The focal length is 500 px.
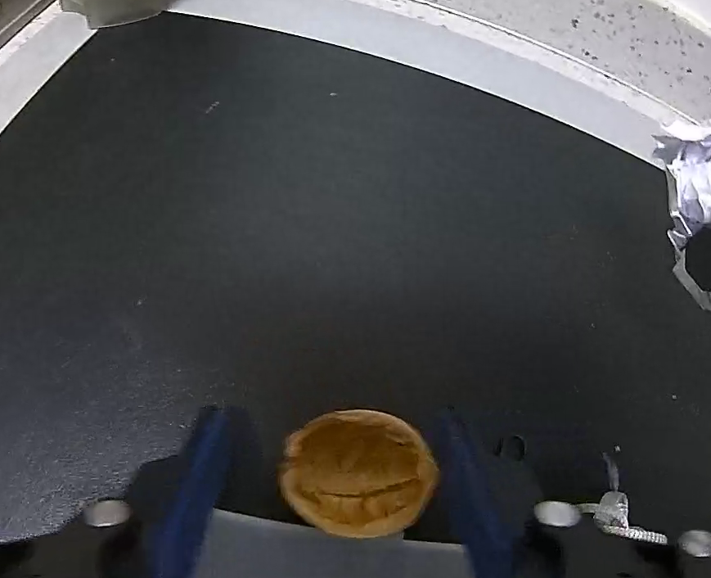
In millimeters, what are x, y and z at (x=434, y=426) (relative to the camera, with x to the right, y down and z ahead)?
(22, 38, 136)

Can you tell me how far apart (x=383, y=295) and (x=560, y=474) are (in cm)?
7.9

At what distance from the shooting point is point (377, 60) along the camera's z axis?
8.49 inches

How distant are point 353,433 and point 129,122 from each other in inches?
5.65

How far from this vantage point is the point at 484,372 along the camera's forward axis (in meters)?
0.148

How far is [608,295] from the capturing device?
0.172 m

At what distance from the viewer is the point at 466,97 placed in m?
0.213

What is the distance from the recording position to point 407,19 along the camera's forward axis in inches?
9.48

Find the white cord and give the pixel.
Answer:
(623, 525)

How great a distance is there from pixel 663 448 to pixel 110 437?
17.6 centimetres

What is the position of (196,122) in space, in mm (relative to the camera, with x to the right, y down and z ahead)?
(-60, -64, 178)

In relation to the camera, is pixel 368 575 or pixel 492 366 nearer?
pixel 368 575

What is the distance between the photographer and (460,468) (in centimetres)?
9.8

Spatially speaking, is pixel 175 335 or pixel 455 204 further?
pixel 455 204

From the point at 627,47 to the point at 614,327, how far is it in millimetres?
180

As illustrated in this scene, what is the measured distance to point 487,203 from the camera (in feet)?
0.596

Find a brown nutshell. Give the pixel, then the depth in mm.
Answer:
[358, 471], 115 mm

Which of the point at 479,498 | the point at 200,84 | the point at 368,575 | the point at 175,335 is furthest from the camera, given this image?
the point at 200,84

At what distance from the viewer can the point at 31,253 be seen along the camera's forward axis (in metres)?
0.140
